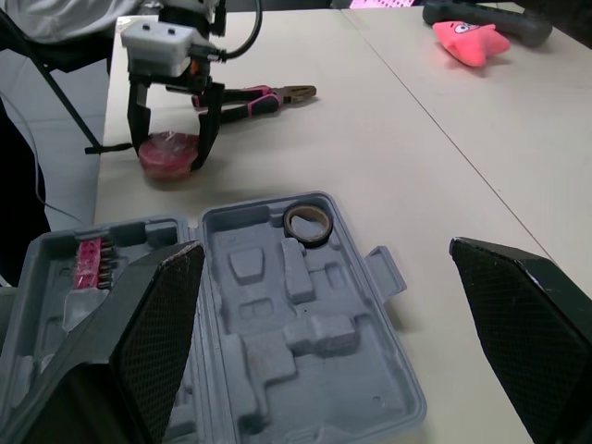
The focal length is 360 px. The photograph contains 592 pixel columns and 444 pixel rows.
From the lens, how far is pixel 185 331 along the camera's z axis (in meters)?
0.08

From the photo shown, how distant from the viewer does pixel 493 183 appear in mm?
380

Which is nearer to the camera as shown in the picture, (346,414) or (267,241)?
(346,414)

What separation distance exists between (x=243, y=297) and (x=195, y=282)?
0.598ft

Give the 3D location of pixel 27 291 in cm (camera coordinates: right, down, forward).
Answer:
(-19.2, 5.0, 25.7)

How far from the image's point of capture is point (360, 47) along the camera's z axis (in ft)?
1.87

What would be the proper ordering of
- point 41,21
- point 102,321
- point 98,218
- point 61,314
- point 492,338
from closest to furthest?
point 102,321, point 492,338, point 61,314, point 98,218, point 41,21

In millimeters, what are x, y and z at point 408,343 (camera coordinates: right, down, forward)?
(81, 88, 258)

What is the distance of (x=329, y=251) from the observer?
0.30 metres

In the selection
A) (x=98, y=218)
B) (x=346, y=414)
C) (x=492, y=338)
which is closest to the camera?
(x=492, y=338)

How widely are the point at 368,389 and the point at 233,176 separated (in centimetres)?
23.1

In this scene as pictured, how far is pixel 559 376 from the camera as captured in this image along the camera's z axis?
0.204ft

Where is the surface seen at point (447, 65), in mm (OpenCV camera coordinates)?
(232, -239, 548)

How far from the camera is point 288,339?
0.819ft

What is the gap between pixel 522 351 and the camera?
0.07 meters

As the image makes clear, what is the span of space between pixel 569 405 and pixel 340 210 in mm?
283

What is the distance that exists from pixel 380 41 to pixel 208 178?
41.1 cm

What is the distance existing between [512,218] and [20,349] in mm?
416

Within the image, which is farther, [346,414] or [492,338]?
[346,414]

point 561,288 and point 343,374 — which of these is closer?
point 561,288

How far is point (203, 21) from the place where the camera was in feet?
1.06

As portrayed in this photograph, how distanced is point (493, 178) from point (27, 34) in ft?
4.20

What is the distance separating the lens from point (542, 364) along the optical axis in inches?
2.59
